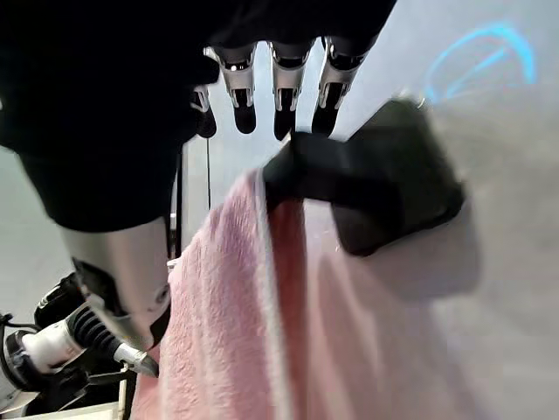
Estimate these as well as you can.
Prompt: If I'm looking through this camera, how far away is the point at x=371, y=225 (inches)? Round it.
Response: 6 in from the camera.

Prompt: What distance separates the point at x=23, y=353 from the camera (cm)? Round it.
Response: Somewhere near 30 cm.

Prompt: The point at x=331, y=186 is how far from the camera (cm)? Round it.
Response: Close to 14 cm.

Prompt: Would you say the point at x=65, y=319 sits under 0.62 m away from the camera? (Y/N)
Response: Y.

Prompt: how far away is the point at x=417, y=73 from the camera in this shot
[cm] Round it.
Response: 17 cm or so.

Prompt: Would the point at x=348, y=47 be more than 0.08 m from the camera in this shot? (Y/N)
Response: Y.

